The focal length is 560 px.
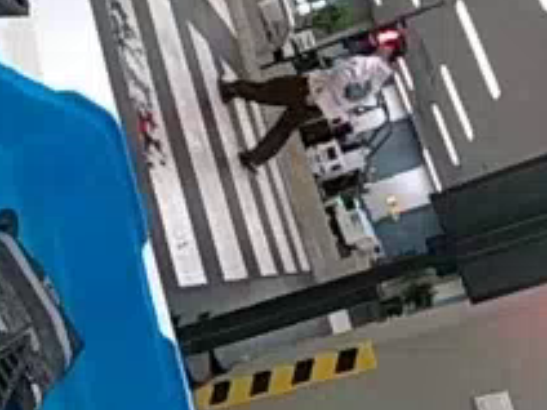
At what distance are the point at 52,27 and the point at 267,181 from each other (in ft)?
16.958

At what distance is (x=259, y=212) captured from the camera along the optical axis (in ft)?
16.348

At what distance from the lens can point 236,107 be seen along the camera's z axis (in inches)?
215.33

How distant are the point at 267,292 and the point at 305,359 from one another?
1.929 metres

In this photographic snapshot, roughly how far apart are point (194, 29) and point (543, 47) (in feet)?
9.577

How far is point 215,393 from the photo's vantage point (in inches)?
97.16

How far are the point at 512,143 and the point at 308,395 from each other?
5.151 metres

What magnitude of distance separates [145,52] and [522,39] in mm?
3504

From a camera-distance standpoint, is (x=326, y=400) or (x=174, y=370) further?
(x=326, y=400)

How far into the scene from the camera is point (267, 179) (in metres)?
5.800

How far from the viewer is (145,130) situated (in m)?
2.924

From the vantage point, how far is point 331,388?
7.759 ft

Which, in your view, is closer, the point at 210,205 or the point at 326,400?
the point at 326,400

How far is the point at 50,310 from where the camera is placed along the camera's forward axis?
1.215ft

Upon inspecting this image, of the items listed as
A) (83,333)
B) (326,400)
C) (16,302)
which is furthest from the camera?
(326,400)

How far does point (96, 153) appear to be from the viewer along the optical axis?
1.568 ft

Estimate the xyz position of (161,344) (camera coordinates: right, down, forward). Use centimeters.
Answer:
(-9.2, 11.2, 45.6)

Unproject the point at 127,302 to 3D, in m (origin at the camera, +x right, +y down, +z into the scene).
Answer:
(-0.120, 0.080, 0.458)

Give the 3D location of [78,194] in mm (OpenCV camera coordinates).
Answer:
(-168, -9, 472)

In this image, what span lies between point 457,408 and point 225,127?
3113 millimetres

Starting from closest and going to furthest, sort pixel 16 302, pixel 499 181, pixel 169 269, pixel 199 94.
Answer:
pixel 16 302 < pixel 499 181 < pixel 169 269 < pixel 199 94

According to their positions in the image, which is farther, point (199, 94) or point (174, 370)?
point (199, 94)

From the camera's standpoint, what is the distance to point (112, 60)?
2.759m
